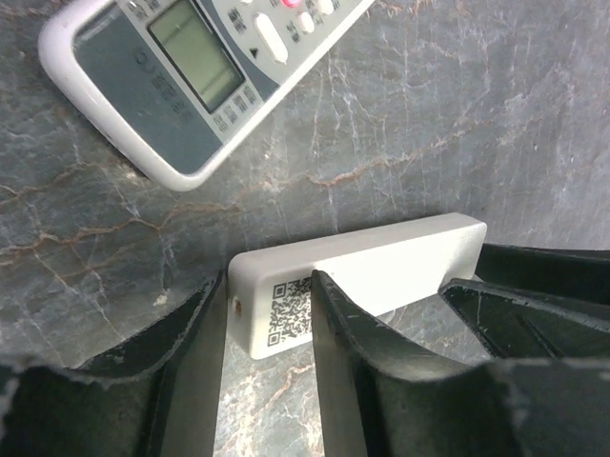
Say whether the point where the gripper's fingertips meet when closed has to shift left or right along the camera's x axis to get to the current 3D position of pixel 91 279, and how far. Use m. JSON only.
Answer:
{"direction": "left", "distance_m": 0.051}

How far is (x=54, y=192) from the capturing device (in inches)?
4.23

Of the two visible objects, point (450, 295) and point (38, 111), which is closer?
point (38, 111)

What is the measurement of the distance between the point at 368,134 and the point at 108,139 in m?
0.111

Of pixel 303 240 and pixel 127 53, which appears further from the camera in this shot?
pixel 303 240

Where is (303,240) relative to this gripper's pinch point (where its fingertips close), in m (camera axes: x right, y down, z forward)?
(0.013, -0.014, 0.025)

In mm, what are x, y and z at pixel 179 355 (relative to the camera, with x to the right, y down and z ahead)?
(-24, 24, 76)

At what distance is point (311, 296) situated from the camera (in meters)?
0.142

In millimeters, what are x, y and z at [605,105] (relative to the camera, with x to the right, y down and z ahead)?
(246, -101, 355)

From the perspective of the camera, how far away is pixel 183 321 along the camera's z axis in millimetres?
95

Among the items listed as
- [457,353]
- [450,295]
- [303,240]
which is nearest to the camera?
[303,240]

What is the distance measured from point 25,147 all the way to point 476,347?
0.316 meters

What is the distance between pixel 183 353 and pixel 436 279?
0.160m

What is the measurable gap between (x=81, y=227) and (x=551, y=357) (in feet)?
0.654

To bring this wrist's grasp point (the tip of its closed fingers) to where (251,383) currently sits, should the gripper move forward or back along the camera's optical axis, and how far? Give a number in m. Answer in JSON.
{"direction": "forward", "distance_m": 0.027}

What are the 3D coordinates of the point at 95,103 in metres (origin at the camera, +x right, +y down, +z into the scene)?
(-0.050, -0.030, 0.094)

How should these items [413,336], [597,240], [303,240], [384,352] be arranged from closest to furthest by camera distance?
[384,352] → [303,240] → [413,336] → [597,240]

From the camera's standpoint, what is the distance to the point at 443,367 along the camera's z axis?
71mm

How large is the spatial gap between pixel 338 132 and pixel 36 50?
0.109 m

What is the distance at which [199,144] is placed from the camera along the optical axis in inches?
4.49

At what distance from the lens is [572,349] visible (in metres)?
0.185

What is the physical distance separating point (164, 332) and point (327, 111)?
10.9 cm

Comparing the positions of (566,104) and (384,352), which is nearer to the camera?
(384,352)

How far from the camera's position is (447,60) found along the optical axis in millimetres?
204

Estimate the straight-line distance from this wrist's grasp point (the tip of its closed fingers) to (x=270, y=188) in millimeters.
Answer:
35

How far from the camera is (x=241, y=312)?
0.145 meters

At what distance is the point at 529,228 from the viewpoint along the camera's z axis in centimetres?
32.2
